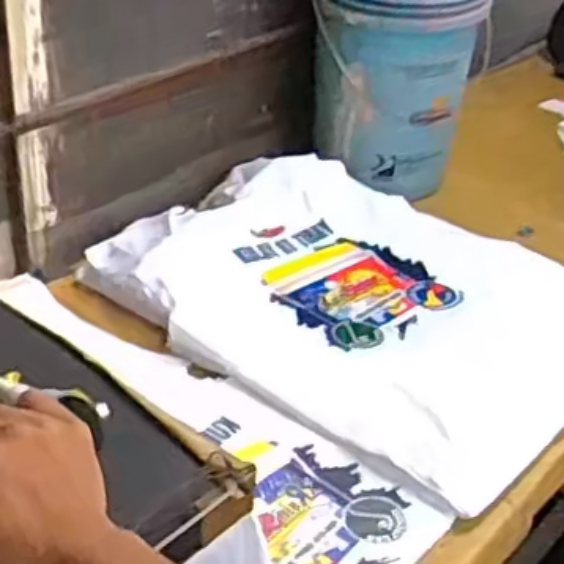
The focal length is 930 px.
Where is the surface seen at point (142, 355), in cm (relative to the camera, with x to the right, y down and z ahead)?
(-18.7, 10.0, 124.3)

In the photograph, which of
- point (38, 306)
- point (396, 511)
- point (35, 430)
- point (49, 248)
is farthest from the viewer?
point (49, 248)

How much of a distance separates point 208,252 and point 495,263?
440 millimetres

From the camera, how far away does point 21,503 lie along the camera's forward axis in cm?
47.9

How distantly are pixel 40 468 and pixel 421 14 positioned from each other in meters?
1.231

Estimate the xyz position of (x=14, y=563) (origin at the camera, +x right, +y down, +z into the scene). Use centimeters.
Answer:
(-14.0, 14.7, 47.0)

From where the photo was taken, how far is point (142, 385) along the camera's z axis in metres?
1.203

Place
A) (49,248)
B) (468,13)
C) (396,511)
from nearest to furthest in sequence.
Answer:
(396,511) → (49,248) → (468,13)

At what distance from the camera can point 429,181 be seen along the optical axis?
5.570 ft

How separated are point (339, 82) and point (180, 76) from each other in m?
0.304

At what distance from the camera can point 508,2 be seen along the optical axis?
2817 millimetres

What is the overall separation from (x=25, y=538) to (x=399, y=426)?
70.3 cm

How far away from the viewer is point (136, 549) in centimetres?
49.4

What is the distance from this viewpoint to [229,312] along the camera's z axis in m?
1.300

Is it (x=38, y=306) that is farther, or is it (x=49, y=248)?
(x=49, y=248)

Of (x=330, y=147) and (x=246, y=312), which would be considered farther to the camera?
(x=330, y=147)

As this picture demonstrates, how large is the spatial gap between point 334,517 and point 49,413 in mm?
569

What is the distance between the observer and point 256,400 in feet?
3.874

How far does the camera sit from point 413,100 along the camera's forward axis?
1610mm

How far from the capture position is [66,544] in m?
0.482

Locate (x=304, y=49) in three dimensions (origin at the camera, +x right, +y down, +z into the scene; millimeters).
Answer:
(38, -402, 1716)

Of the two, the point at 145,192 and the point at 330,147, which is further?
the point at 330,147

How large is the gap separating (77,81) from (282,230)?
0.381 meters
